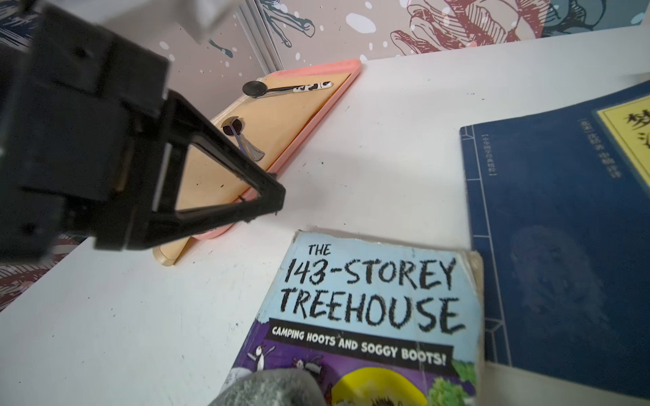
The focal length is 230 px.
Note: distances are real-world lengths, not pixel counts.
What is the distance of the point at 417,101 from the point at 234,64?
509mm

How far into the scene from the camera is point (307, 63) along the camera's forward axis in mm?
565

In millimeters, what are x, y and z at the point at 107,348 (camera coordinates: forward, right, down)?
(211, -201, 119)

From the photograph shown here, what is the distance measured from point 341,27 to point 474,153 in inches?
15.94

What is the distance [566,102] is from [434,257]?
0.191 meters

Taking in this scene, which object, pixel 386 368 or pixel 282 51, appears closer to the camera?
pixel 386 368

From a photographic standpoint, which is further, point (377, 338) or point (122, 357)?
point (122, 357)

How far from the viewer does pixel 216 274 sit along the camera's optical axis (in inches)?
8.38

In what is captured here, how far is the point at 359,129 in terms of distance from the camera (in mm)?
286

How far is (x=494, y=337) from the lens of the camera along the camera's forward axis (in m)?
0.113

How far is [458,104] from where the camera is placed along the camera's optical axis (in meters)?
0.255

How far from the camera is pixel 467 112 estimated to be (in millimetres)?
239

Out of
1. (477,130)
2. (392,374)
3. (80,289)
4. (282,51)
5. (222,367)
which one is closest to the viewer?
(392,374)

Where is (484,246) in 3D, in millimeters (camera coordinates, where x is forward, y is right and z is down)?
(139, 99, 21)

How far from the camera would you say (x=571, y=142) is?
0.162 metres

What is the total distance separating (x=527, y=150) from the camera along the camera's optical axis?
17.2 centimetres

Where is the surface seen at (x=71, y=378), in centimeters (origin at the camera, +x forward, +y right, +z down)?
(20.7, -23.0, 14.3)

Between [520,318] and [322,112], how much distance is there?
303 mm

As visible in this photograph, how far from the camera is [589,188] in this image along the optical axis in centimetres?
13.8

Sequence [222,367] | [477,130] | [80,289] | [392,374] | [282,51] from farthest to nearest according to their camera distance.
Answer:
[282,51] → [80,289] → [477,130] → [222,367] → [392,374]

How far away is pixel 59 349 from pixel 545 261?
42.2 centimetres

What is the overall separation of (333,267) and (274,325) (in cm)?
5.0

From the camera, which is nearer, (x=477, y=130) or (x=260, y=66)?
(x=477, y=130)
